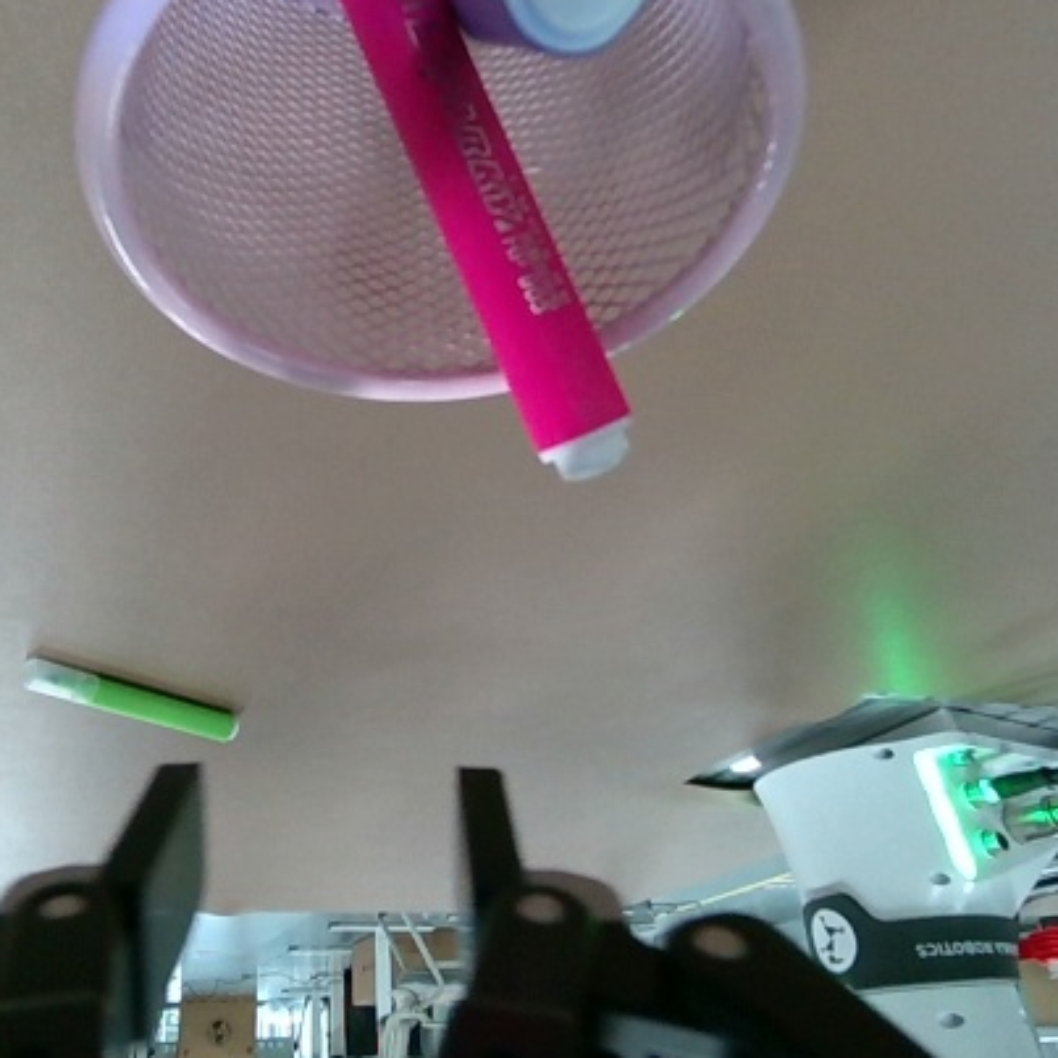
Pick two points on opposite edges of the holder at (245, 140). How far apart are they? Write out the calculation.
Actual size ≈ 8.7 cm
Opposite edges: (80, 111), (799, 111)
Size in pixels = 799 - 80 = 719 px
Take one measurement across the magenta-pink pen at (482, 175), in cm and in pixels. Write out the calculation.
Actual size ≈ 1.2 cm
Opposite edges: (428, 200), (514, 162)
Size in pixels = √((514 - 428)² + (200 - 162)²) = 94 px
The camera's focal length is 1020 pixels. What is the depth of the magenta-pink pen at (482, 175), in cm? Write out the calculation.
Distance from the camera = focal length × actual size / size in pixels = 1020 × 1.2 / 94 = 13.0 cm
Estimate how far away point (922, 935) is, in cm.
60.1
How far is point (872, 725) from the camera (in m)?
0.659
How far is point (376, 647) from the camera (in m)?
0.503
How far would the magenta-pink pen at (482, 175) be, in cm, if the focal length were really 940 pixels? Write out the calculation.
Distance from the camera = focal length × actual size / size in pixels = 940 × 1.2 / 94 = 12.0 cm
